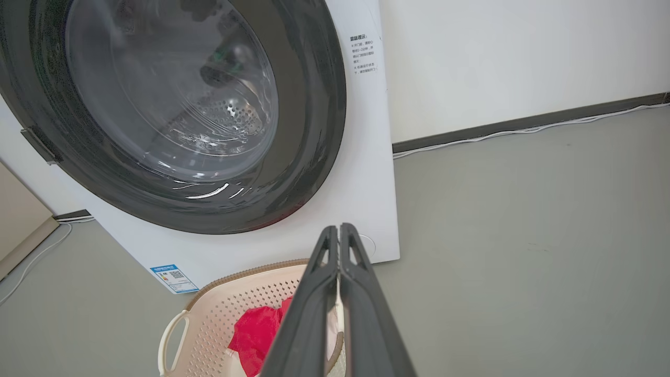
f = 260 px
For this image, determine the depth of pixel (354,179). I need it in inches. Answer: Pixel (354,179) sits about 18.2 inches away.
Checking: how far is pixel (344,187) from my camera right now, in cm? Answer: I'd estimate 47.1 centimetres.
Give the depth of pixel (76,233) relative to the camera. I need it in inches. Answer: Roughly 43.1 inches.
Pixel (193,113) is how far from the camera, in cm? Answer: 42.3 centimetres, roughly.
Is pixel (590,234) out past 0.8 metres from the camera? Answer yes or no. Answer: No.
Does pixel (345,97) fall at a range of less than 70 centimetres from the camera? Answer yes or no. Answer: Yes.
